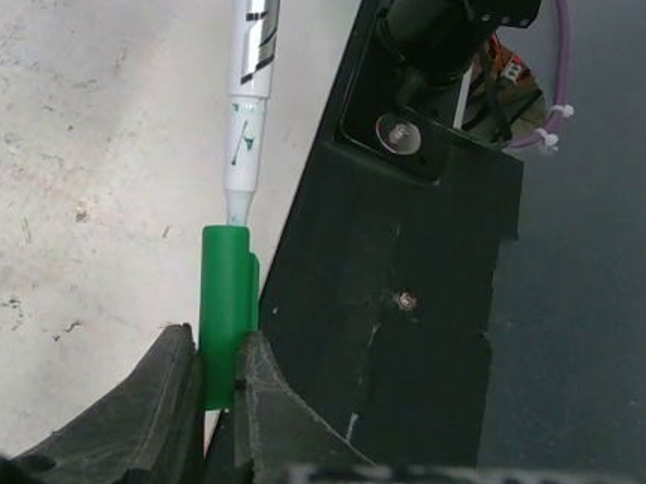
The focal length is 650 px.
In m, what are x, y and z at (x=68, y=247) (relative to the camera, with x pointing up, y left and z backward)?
(-0.003, 0.122, -0.299)

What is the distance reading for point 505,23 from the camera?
369 mm

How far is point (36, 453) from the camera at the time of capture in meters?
0.074

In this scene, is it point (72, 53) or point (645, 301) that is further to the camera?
point (645, 301)

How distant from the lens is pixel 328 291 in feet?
1.134

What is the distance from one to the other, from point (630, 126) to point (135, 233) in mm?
377

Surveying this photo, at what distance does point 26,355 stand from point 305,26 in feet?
0.882

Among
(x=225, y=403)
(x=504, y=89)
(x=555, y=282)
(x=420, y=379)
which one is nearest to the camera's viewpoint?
(x=225, y=403)

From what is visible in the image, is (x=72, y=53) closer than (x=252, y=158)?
No

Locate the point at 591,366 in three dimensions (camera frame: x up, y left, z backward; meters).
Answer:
(-0.073, -0.154, -0.395)

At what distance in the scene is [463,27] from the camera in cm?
39.2

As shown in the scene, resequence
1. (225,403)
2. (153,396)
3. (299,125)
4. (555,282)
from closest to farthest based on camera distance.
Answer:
1. (153,396)
2. (225,403)
3. (299,125)
4. (555,282)

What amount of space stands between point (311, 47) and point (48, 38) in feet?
0.524

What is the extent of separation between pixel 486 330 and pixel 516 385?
34 mm

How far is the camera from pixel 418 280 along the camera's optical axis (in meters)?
0.370

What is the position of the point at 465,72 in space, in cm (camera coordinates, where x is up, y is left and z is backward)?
(10.8, -8.9, -43.4)

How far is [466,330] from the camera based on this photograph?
0.369 metres

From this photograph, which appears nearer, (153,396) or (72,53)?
(153,396)

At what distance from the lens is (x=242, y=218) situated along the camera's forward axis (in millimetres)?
150

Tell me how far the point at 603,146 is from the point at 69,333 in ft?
1.263

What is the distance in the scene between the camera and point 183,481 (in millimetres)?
85

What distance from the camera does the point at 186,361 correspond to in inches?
4.51

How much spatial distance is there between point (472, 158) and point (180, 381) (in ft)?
1.155
